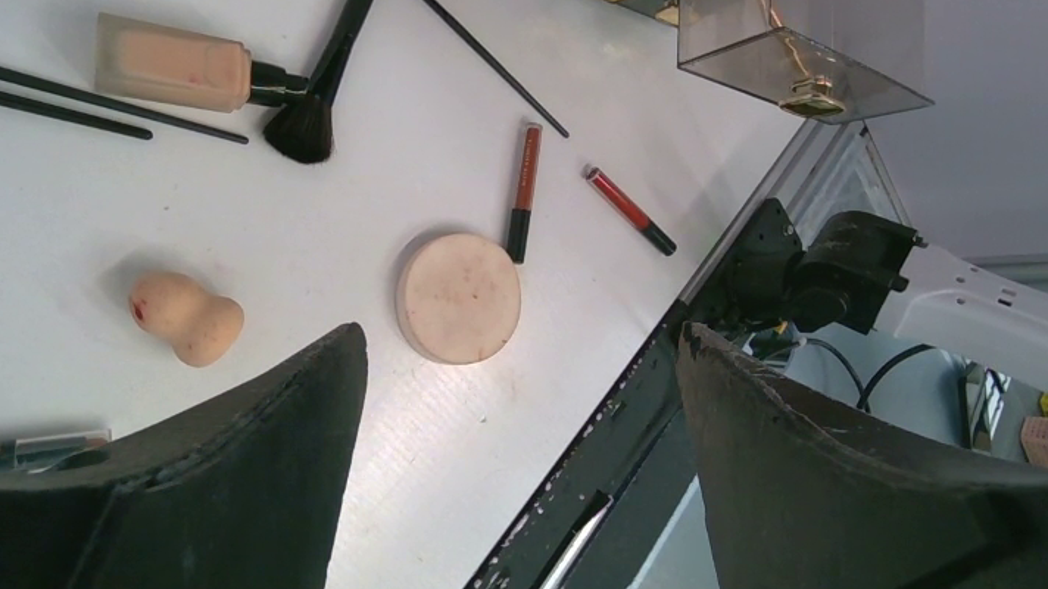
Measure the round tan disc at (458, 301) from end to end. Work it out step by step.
Physical size ≈ 8.5 cm
Edge pixels: (458, 234), (458, 364)
Size in pixels = 364 − 234 = 130 px
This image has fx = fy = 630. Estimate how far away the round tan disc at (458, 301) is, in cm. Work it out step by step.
Distance from the camera = focal length × physical size / size in pixels = 630 × 8.5 / 130 = 41.2 cm
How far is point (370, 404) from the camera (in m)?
0.391
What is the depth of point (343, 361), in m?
0.129
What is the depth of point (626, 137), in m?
0.526
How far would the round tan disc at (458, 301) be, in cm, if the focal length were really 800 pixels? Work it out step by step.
Distance from the camera = focal length × physical size / size in pixels = 800 × 8.5 / 130 = 52.3 cm
